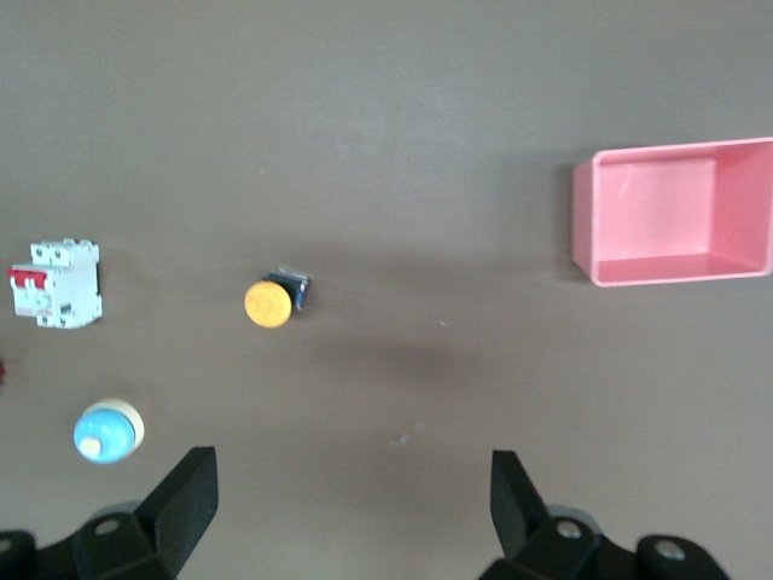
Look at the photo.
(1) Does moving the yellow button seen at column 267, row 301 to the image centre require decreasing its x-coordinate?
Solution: no
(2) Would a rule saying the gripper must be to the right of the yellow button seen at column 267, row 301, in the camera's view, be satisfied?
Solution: yes
